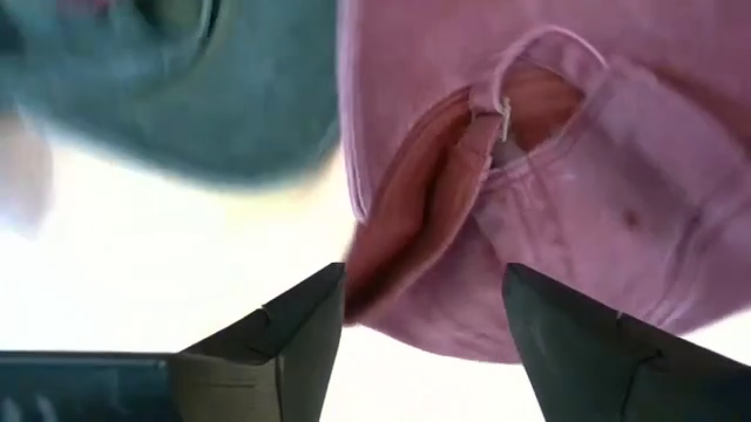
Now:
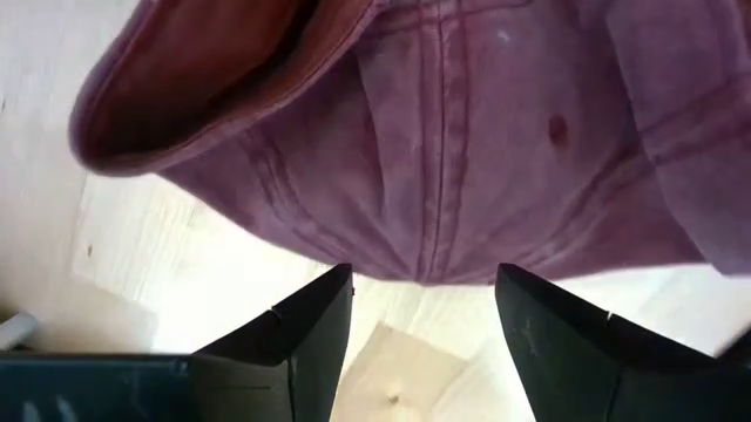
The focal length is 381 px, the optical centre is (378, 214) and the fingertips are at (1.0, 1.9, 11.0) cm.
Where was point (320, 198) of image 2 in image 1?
[470, 312]
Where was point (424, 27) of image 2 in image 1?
[512, 184]
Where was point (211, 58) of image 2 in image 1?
[384, 240]
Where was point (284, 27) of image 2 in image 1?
[417, 207]
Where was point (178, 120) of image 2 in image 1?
[370, 283]
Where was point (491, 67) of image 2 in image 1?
[567, 197]
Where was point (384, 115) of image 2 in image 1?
[501, 243]
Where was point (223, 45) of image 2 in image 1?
[388, 231]
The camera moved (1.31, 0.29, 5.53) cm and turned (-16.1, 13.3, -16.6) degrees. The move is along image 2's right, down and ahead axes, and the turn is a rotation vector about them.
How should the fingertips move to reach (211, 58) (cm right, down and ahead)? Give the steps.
In image 1: (384, 240)
Lens distortion: small
With the camera's turn undone = (384, 240) rotated by (16.1, -13.3, 16.6) degrees = (302, 119)
Parallax in x = 302 - 211 = 91 px
Pixels from centre = 302 - 378 = -76 px
Depth = (focal length × move right - pixels from centre × move ahead) / parallax = (381 × 1.31 - (-76) × 5.53) / 91 = (499.11 - (-420.28)) / 91 = 919.39 / 91 = 10.1 cm
Right of the camera = (x - centre x) × depth / focal length = (211 - 378) × 10.1 / 381 = -4.4 cm
Down from the camera = (y - centre y) × depth / focal length = (58 - 214) × 10.1 / 381 = -4.1 cm
From the fingertips = (right, down, depth) - fingertips = (-4.4, -4.1, 10.1) - (1.0, 1.9, 11.0) = (-5.4, -6.0, -0.9) cm
Between the fingers? no
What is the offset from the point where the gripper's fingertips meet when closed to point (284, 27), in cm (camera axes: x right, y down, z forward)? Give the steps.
In image 1: (417, 207)
Lens distortion: small
With the camera's turn undone = (417, 207) rotated by (16.1, -13.3, 16.6) degrees = (345, 96)
Parallax in y = 96 - 27 = 69 px
Pixels from centre = 96 - 214 = -118 px
Depth = (focal length × move down - pixels from centre × move ahead) / parallax = (381 × 0.29 - (-118) × 5.53) / 69 = (110.49 - (-652.54)) / 69 = 763.03 / 69 = 11.1 cm
Right of the camera = (x - centre x) × depth / focal length = (284 - 378) × 11.1 / 381 = -2.7 cm
Down from the camera = (y - centre y) × depth / focal length = (27 - 214) × 11.1 / 381 = -5.4 cm
From the fingertips = (right, down, depth) - fingertips = (-2.7, -5.4, 11.1) - (1.0, 1.9, 11.0) = (-3.7, -7.3, 0.1) cm
Between the fingers? no
